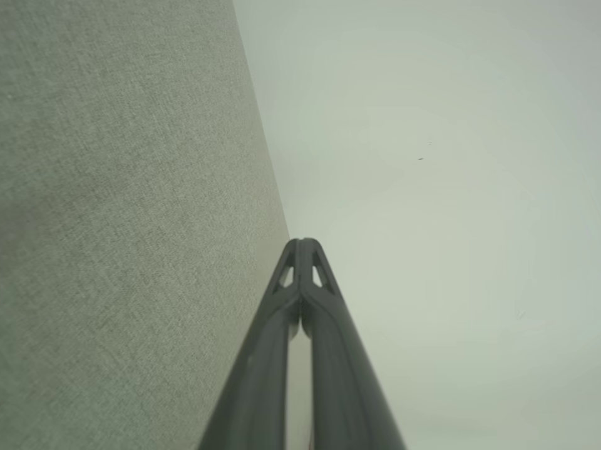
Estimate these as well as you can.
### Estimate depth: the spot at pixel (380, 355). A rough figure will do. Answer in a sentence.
Measured from the camera, the spot at pixel (380, 355) is 0.87 m away.

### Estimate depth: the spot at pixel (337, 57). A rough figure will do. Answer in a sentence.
Measured from the camera, the spot at pixel (337, 57) is 0.49 m away.

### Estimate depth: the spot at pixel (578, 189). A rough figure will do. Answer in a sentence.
Measured from the camera, the spot at pixel (578, 189) is 0.53 m away.

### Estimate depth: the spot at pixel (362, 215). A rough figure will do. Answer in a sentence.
Measured from the camera, the spot at pixel (362, 215) is 0.64 m away.

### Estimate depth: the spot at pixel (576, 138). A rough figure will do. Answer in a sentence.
Measured from the camera, the spot at pixel (576, 138) is 0.49 m away.

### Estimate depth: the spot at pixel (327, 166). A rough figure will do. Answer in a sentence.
Measured from the camera, the spot at pixel (327, 166) is 0.59 m away.

